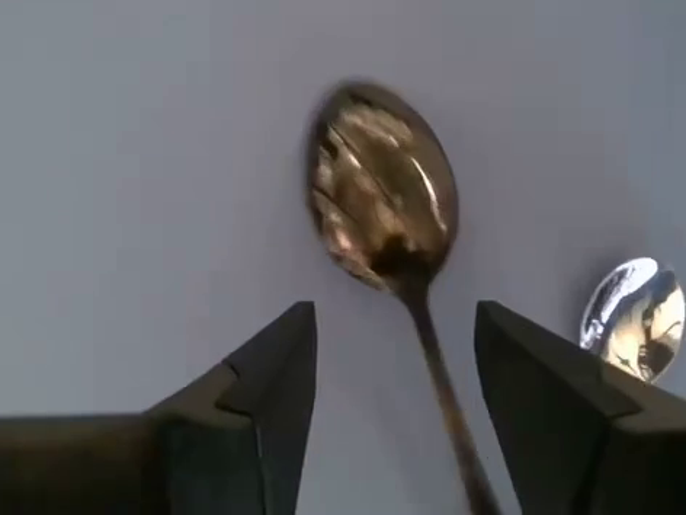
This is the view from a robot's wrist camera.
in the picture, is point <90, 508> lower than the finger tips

yes

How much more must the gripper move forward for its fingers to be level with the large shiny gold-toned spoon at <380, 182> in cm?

roughly 5.0 cm

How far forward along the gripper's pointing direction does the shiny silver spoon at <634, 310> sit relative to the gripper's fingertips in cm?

roughly 3.8 cm

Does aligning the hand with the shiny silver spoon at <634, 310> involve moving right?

yes

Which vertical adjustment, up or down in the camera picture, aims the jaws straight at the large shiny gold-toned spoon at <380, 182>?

up

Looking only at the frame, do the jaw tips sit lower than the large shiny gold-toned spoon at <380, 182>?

yes

